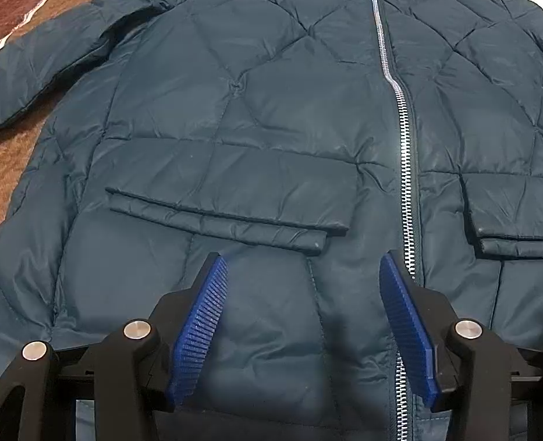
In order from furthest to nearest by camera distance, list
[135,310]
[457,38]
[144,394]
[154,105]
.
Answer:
[457,38] > [154,105] > [135,310] > [144,394]

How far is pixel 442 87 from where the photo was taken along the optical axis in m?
0.240

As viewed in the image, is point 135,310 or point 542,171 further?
point 542,171

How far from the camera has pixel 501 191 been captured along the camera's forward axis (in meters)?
0.194

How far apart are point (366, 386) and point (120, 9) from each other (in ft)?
1.165

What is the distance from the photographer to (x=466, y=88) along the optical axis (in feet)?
0.785

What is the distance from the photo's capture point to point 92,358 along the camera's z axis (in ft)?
0.260

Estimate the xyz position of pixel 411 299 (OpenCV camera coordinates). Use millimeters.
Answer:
(40, 24, 98)

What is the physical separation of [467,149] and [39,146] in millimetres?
312

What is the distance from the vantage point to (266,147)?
21.2 centimetres

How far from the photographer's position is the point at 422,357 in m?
0.080

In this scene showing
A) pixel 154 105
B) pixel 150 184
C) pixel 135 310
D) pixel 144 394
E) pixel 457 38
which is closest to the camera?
pixel 144 394

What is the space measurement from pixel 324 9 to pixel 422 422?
1.115 ft

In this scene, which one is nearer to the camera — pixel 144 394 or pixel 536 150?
pixel 144 394

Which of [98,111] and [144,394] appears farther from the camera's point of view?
[98,111]

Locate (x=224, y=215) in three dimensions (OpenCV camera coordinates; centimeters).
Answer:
(-2.5, -0.2, 19.1)

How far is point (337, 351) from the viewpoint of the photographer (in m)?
0.169

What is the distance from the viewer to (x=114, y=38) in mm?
272

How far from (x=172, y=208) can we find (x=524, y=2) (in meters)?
0.482

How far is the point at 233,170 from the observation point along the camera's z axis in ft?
0.664

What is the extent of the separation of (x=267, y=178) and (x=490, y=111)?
176 millimetres

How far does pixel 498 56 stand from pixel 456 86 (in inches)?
3.32

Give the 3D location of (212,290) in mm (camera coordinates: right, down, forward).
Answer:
(-19, 22, 112)
